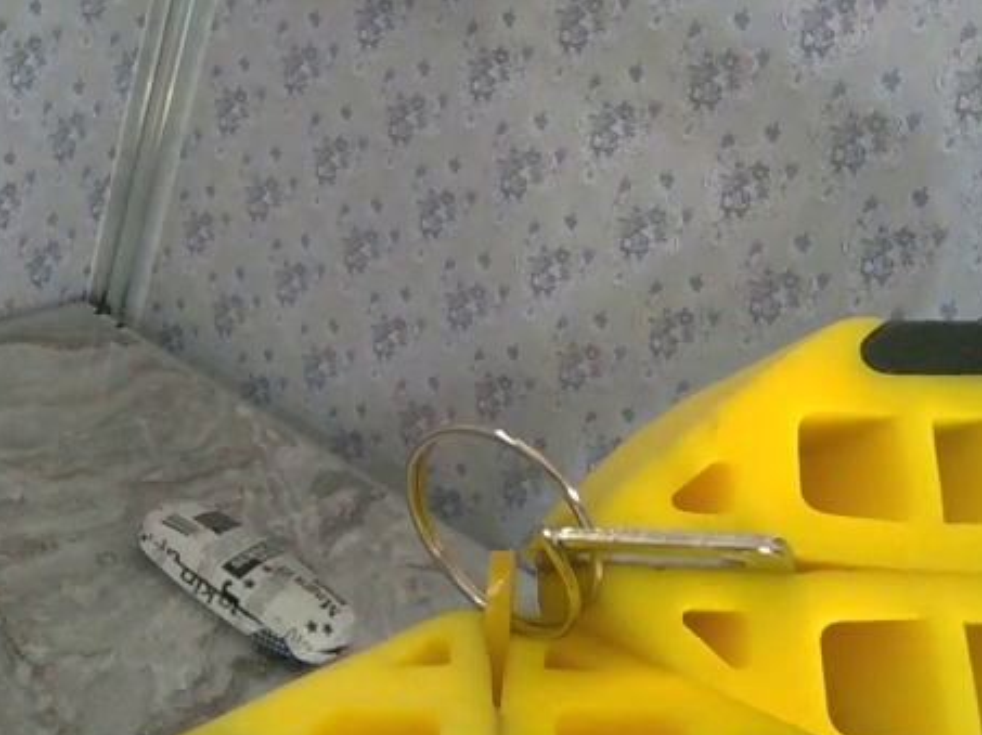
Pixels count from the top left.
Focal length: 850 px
Looking at the gripper, is the flat silvery key off to its left or its right?
Right
need the TCP aimed at the flat silvery key, camera frame up or down?
Up
